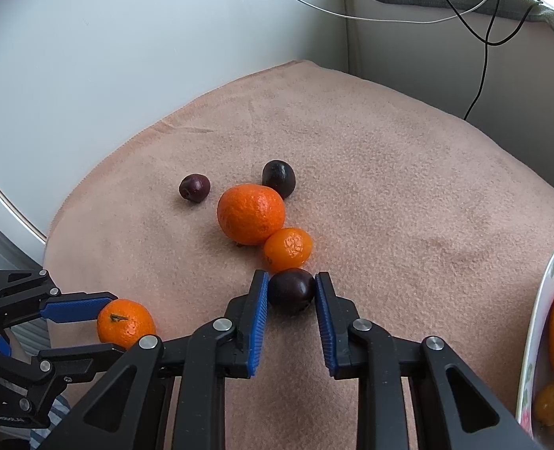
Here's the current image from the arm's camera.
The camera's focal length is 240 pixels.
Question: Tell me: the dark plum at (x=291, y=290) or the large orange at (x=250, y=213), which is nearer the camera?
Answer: The dark plum is nearer the lens.

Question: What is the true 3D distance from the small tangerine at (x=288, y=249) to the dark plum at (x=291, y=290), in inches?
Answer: Looks like 1.0 inches.

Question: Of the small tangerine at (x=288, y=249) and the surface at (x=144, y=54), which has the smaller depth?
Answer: The nearer one is the small tangerine at (x=288, y=249).

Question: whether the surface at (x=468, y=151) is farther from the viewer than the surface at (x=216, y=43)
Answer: no

